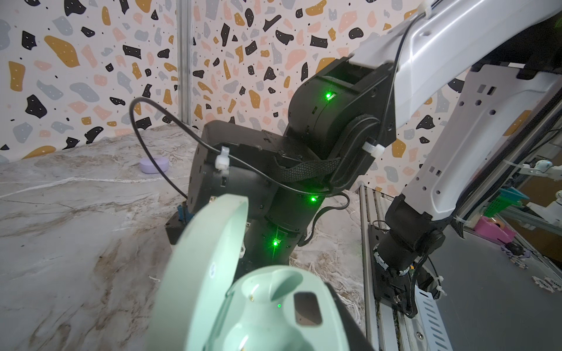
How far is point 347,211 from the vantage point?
1.790 feet

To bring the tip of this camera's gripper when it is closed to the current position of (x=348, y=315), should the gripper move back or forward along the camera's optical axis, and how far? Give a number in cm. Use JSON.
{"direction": "back", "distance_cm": 2.7}

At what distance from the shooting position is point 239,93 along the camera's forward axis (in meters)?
0.714

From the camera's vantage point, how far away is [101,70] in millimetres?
503

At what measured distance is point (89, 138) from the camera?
1.737 ft

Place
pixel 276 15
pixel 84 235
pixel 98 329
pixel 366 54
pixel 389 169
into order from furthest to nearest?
pixel 389 169 → pixel 276 15 → pixel 84 235 → pixel 98 329 → pixel 366 54

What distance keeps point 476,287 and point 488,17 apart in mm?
512

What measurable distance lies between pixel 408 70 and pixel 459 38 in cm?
5.3

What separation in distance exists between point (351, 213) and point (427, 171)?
0.842 feet

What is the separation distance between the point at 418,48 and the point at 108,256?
1.392 ft

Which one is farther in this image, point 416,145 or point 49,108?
point 416,145

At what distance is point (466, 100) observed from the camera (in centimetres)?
25.5

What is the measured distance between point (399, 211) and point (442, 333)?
192mm

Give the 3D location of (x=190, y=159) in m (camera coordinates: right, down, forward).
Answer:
(-0.246, -0.068, 0.556)

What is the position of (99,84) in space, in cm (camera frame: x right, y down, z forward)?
(-46.0, -24.4, 50.8)

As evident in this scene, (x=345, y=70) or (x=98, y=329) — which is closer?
(x=345, y=70)

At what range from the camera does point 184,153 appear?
0.576 metres

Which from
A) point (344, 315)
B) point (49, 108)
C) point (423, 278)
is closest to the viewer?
point (344, 315)

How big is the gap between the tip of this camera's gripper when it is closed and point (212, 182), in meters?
0.084

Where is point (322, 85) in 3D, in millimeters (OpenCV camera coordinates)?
(39, -80, 168)

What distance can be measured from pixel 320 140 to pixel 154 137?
2.018 feet

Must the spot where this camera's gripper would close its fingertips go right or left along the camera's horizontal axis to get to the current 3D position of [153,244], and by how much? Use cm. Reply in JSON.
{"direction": "left", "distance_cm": 20.1}

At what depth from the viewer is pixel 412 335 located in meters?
0.307

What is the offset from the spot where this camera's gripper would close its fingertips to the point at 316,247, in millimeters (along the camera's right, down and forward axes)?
(82, 70, 311)

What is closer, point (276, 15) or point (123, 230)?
point (123, 230)

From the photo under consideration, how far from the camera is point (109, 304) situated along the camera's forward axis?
24.3 cm

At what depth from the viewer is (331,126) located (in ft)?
0.476
